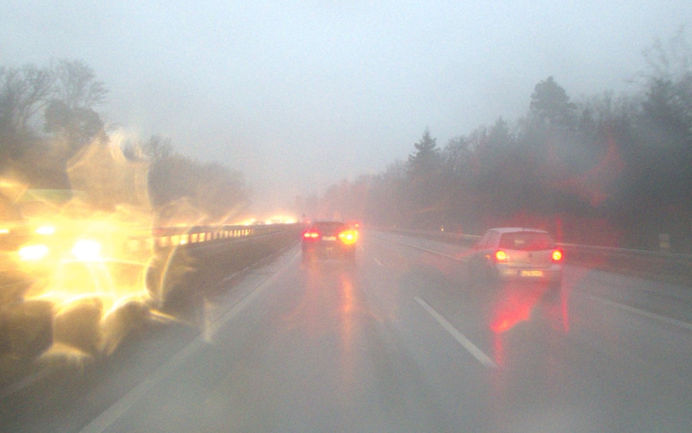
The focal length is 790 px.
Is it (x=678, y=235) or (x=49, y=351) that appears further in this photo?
(x=678, y=235)

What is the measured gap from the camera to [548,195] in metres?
16.3

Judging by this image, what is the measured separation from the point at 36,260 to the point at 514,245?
9351mm

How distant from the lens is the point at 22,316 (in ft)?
28.5

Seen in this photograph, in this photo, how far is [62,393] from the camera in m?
7.31

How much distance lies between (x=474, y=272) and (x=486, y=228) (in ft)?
2.97

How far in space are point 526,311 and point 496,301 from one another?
26.0 inches

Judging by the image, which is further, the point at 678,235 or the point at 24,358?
the point at 678,235

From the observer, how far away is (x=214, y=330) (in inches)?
440

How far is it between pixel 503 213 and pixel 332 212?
10249 mm

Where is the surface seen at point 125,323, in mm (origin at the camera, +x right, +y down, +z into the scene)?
(-2715, 1245, 9749)

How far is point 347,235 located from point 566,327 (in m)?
11.0

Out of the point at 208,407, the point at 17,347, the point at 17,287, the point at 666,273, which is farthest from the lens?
the point at 666,273

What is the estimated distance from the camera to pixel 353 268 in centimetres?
2582

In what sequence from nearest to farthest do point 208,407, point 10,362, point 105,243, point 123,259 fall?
point 208,407
point 10,362
point 105,243
point 123,259

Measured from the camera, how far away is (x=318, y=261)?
25864mm

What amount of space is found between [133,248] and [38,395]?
8.21 meters

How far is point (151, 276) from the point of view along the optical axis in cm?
1405

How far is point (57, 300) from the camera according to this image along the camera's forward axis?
31.7 feet

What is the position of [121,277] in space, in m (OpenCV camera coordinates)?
(-3.64, 0.95, 12.87)

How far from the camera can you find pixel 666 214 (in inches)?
936

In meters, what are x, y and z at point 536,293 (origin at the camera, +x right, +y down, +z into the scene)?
(3.88, 1.49, 16.03)
